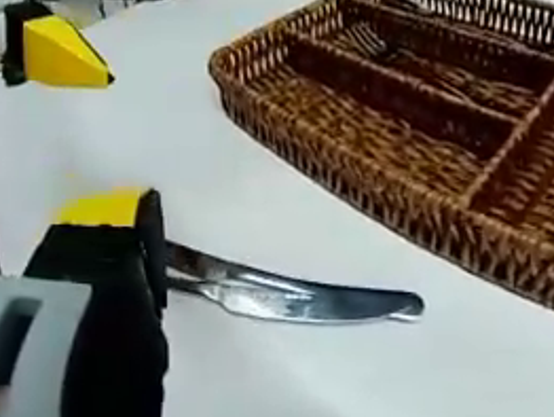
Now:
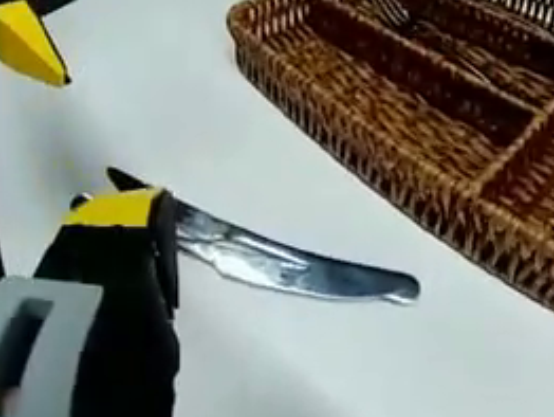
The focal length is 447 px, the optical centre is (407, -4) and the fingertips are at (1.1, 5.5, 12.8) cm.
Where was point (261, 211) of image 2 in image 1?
[262, 248]
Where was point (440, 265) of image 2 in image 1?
[440, 280]
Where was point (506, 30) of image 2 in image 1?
[481, 48]
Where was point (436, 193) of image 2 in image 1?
[427, 211]
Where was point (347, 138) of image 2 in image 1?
[337, 169]
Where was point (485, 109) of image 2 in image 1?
[468, 126]
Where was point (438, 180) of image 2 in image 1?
[426, 198]
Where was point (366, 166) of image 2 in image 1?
[357, 193]
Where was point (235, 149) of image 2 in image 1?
[230, 191]
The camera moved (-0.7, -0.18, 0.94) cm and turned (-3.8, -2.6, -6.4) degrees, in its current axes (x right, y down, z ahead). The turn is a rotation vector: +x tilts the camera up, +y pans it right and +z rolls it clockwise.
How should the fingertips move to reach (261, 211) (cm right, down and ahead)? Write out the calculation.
Match in image 1: (262, 248)
Lens distortion: too large to triangulate
Estimated depth ~ 24.0 cm
Right of the camera ~ -8.9 cm
Down from the camera ~ 13.1 cm
From the fingertips = (right, down, depth) - fingertips = (-8.9, 13.1, 24.0) - (1.1, 5.5, 12.8) = (-10.0, 7.6, 11.2) cm
If I closed now, would that point be between the fingertips? no
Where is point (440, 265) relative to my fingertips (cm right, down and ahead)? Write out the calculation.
Match in image 1: (440, 280)
Lens distortion: too large to triangulate
Estimated depth ~ 21.6 cm
Right of the camera ~ 1.9 cm
Down from the camera ~ 15.0 cm
From the fingertips = (right, down, depth) - fingertips = (1.9, 15.0, 21.6) - (1.1, 5.5, 12.8) = (0.8, 9.5, 8.8) cm
If I closed now, would that point be between the fingertips? no
